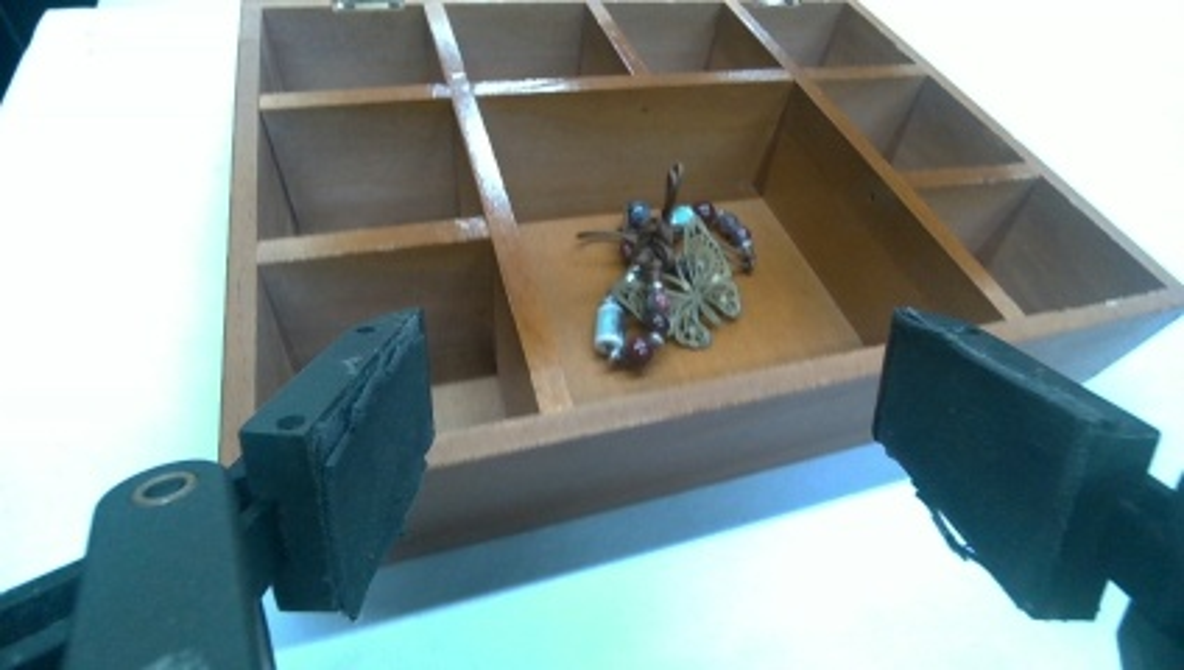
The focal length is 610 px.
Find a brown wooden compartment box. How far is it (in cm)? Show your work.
Position in the image: (459, 129)
Endpoints: (230, 276), (1165, 276)
Size in the image = 1165 - 230 = 935 px
Actual size ≈ 25.9 cm
Distance from the camera = focal length * actual size / size in the image = 610 * 25.9 / 935 = 16.9 cm
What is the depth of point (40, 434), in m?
0.162
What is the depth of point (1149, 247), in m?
0.273
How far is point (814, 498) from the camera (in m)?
0.178
